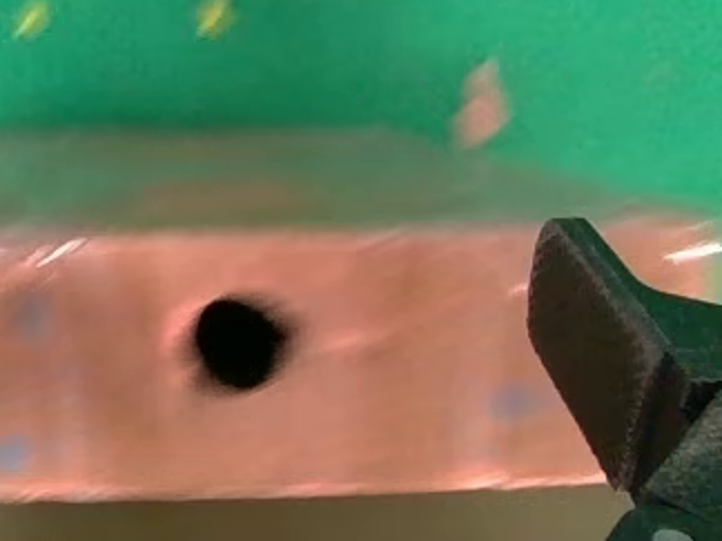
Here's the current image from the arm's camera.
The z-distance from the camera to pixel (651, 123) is 42.6 cm.
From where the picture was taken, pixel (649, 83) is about 42.3 cm away.
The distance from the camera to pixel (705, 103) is 42.8 cm.
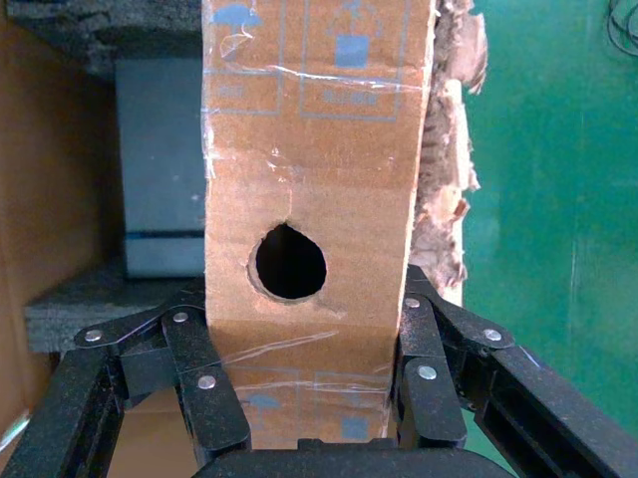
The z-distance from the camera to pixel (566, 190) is 44.0 cm.
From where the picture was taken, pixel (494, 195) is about 43.9 cm away.
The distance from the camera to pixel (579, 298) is 46.5 cm.
